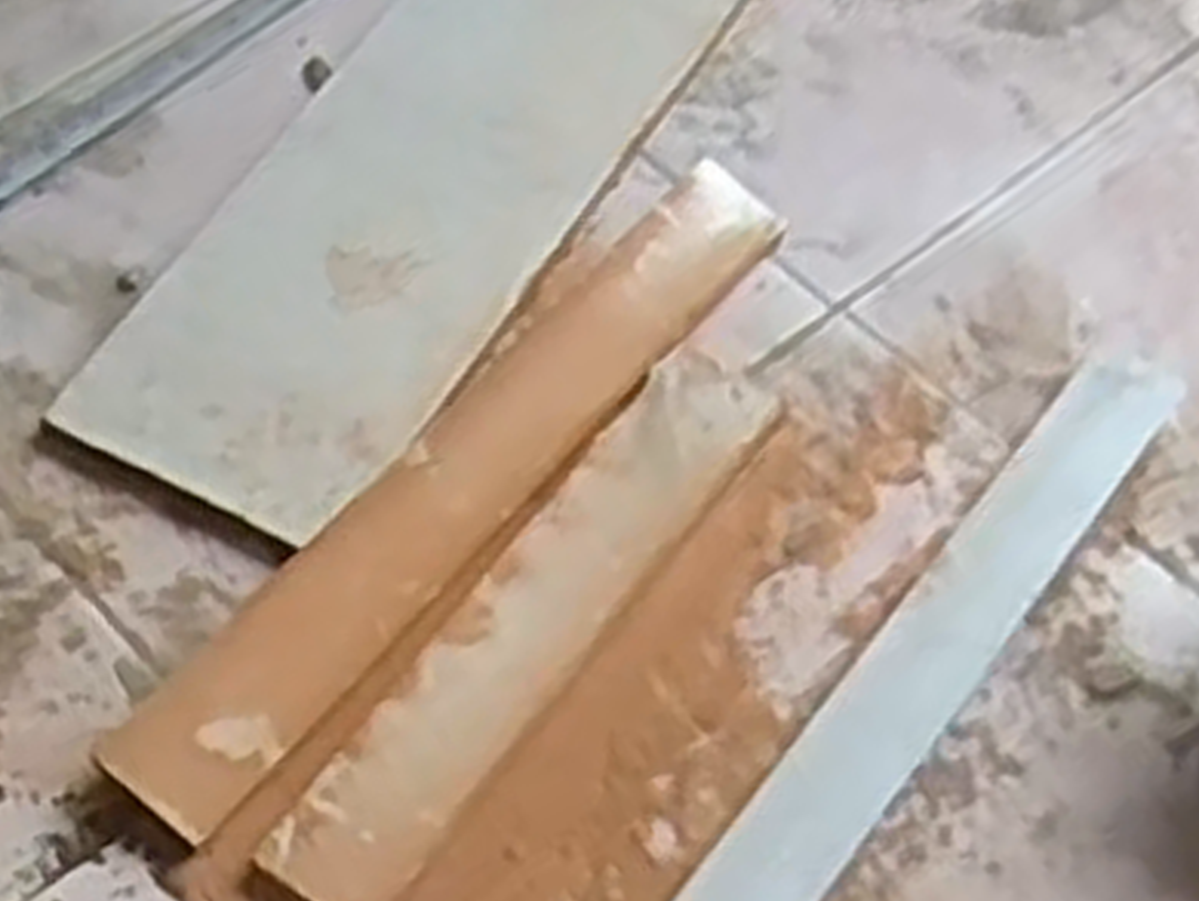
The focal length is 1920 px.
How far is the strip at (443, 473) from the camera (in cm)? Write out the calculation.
Edge pixels: (142, 809), (754, 197)
True span ≈ 31.6 cm
Span in pixels = √((754 − 142)² + (809 − 197)²) = 865 px
Depth = focal length × true span ÷ span in pixels = 1920 × 31.6 ÷ 865 = 70.1 cm
